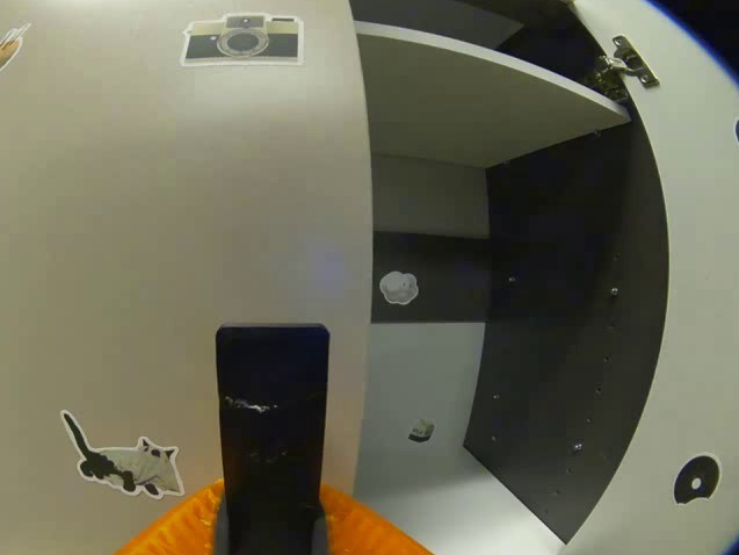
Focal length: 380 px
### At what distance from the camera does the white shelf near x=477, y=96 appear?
10.6 inches

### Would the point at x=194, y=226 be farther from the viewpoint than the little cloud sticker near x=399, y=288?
no

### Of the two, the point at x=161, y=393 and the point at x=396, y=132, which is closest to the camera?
the point at x=161, y=393

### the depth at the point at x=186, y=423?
4.5 inches

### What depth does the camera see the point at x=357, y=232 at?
5.1 inches

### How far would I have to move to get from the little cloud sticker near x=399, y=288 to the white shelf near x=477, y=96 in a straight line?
10.8 inches

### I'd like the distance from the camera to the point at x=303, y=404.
3.6 inches

